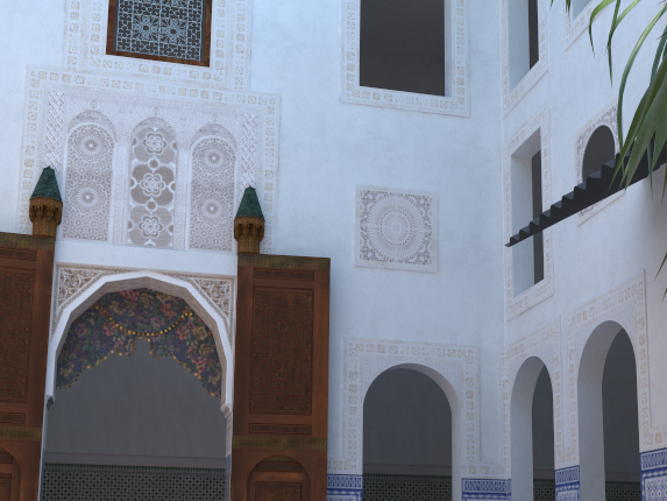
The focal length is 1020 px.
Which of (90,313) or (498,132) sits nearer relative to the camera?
(90,313)

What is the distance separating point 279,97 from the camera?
678 cm

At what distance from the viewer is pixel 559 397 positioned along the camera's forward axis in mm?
5739

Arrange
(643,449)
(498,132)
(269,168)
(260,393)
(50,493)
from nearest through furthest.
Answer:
(643,449) → (260,393) → (269,168) → (498,132) → (50,493)

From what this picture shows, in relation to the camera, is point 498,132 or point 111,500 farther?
point 111,500

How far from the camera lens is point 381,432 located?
863 cm

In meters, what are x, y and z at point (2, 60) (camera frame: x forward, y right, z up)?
(6.45, -2.01, 1.14)

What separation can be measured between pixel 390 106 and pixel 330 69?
18.4 inches

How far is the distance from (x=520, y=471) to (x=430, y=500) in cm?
237

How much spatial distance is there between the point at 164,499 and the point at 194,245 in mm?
2699

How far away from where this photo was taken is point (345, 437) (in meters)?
6.22

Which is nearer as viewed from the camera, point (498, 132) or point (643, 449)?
point (643, 449)

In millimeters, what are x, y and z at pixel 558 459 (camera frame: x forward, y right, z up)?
(5669, 1276, -1183)

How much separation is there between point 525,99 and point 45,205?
307 cm

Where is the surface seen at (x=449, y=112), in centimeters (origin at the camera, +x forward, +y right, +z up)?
(703, 79, 92)

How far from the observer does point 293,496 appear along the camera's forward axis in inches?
234

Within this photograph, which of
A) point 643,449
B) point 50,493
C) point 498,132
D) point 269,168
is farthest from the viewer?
point 50,493

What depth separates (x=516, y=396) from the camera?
6438 millimetres

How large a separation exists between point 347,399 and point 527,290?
1.31 meters

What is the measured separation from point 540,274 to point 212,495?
11.9 feet

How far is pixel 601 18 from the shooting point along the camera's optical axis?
5749mm

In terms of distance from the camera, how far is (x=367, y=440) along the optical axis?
8.59 m

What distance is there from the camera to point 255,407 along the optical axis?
6.07 metres
